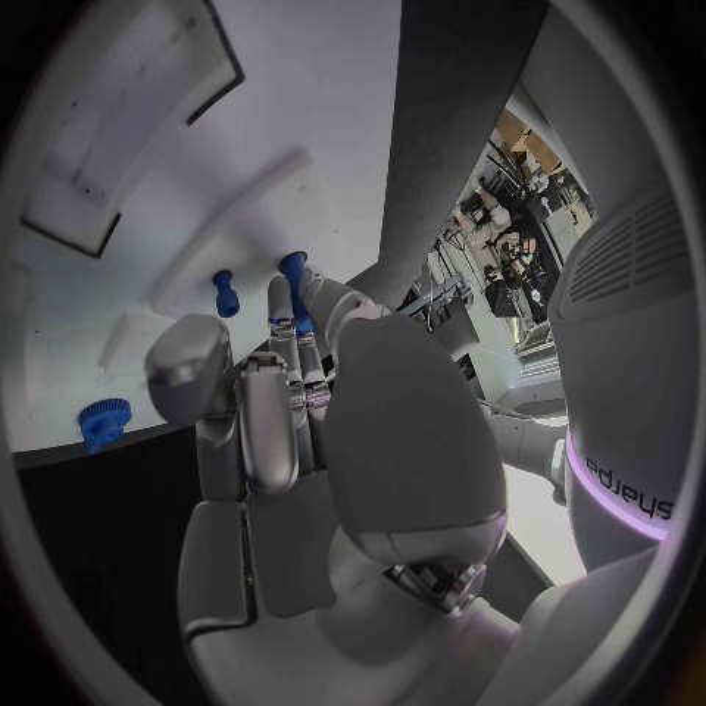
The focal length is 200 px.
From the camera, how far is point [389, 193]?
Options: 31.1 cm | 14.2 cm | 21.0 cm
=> 14.2 cm
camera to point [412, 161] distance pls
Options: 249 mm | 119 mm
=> 119 mm
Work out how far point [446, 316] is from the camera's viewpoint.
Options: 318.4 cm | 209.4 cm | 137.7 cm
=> 137.7 cm
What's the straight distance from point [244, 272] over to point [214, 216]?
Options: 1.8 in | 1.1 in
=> 1.8 in
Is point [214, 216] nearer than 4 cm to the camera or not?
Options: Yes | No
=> No
